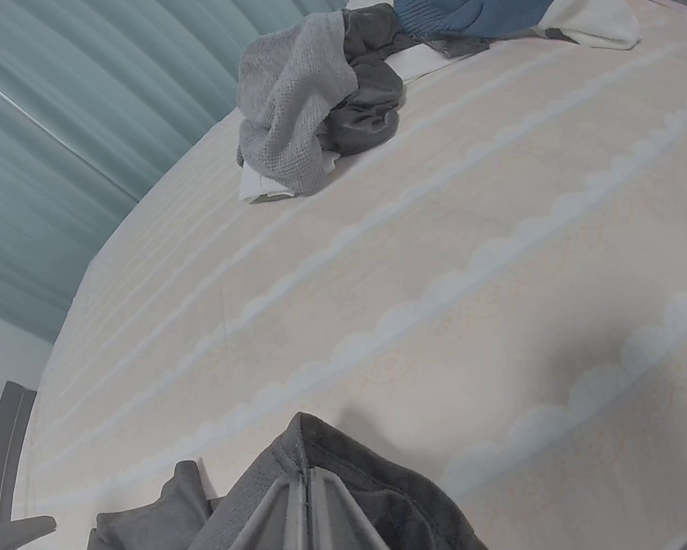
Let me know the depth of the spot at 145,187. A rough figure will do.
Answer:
It's roughly 124 cm from the lens.
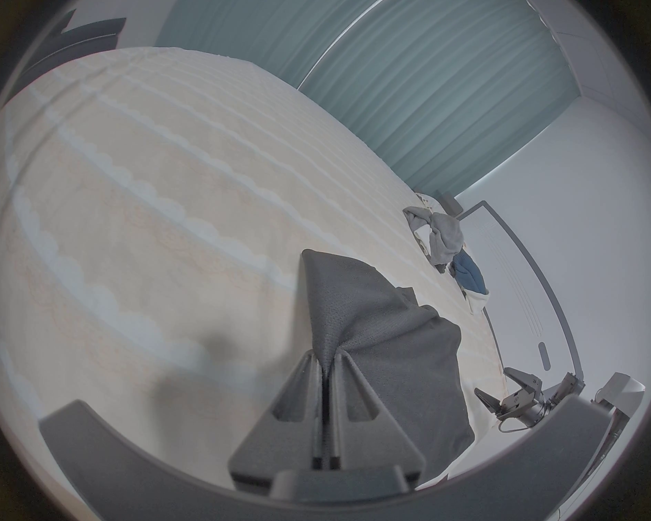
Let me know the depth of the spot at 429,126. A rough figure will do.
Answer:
It's roughly 109 cm from the lens.
